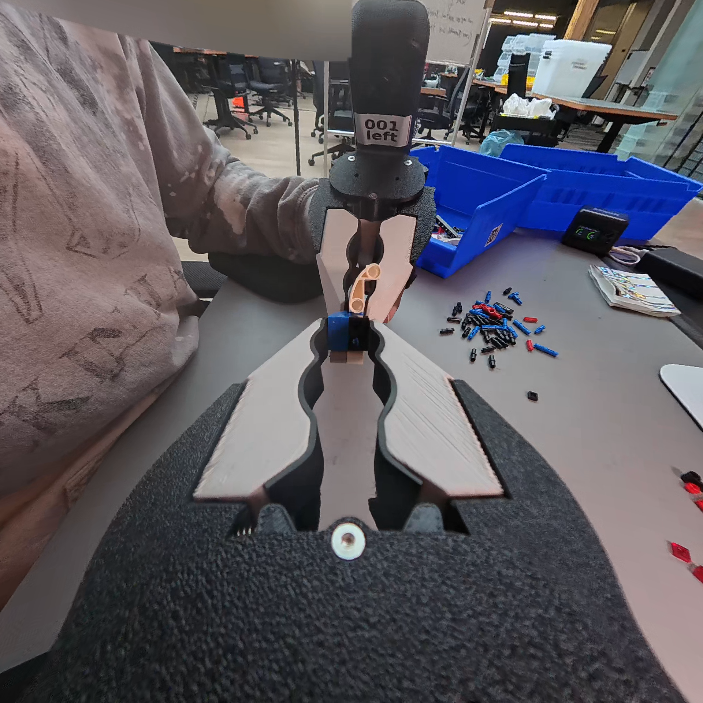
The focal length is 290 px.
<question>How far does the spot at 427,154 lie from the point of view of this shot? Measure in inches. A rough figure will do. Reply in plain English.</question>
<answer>Seen from the camera, the spot at 427,154 lies at a depth of 22 inches.</answer>
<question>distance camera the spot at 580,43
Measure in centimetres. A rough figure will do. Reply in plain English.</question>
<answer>The camera sees the spot at 580,43 at a depth of 303 centimetres.</answer>
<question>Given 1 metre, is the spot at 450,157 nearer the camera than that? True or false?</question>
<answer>True</answer>
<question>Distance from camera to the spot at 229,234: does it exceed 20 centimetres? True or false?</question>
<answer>True</answer>
